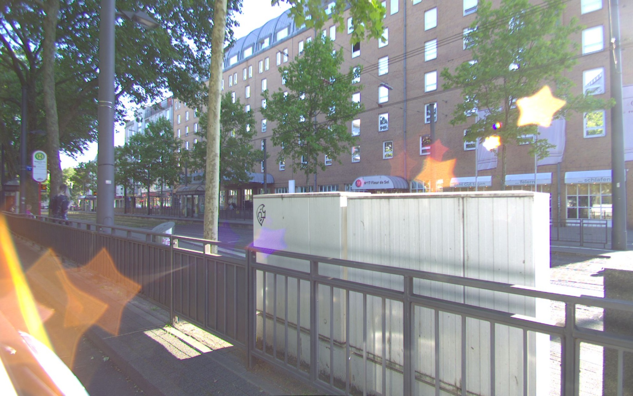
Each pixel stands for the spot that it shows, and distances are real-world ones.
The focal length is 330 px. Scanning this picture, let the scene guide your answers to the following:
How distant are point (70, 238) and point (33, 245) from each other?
5.21 meters

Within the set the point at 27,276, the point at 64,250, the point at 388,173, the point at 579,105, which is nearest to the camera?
the point at 27,276

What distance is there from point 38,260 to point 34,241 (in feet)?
8.74

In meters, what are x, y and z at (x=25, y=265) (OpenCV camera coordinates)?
(-6.50, 1.50, 7.46)

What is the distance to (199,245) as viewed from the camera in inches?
434

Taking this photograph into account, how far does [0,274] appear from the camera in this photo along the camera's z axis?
23.5ft

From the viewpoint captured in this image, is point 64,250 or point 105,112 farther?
point 64,250

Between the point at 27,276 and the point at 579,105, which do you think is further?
the point at 579,105

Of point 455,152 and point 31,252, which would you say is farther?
point 455,152

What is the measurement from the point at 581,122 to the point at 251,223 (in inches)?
1080

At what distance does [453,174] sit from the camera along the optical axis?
91.6 ft

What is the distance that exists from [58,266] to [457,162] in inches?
1081

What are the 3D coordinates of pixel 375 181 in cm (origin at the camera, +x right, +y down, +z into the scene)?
(583, -135, 2991)

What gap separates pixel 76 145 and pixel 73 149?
618 mm

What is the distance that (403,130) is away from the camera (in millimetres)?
31138

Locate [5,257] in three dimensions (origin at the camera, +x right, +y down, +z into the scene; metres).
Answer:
(-8.64, 1.66, 9.28)

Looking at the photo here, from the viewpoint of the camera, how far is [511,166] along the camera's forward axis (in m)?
25.0

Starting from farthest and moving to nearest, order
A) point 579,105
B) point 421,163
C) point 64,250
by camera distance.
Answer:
point 421,163
point 579,105
point 64,250

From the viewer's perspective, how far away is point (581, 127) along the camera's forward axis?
22243 millimetres

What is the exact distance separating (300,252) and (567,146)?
2217 centimetres

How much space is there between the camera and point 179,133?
2508 inches

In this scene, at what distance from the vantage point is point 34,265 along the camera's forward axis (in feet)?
24.4

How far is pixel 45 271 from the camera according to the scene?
22.0 ft
